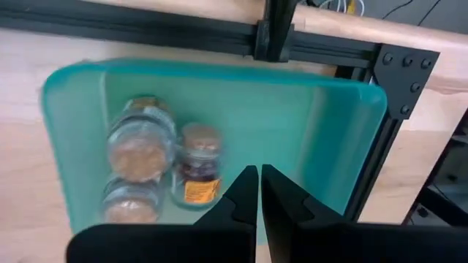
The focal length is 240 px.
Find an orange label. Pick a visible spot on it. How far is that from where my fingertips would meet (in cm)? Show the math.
Where the fingertips would meet: pixel (257, 172), depth ≈ 10.9 cm
Orange label: pixel (200, 190), depth ≈ 16.5 cm
Forward = object depth - fingertip depth = 16.5 - 10.9 = 5.6 cm
Right of the fingertips ≈ -3.4 cm
Down from the fingertips ≈ 2.2 cm
Straight-line distance = sqrt(forward^2 + right^2 + down^2) = sqrt(5.6^2 + (-3.4)^2 + 2.2^2) = 6.9 cm
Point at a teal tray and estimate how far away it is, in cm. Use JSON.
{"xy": [296, 120], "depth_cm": 21.5}
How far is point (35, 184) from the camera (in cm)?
18.3
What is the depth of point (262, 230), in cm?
26.9
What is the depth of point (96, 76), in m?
0.158
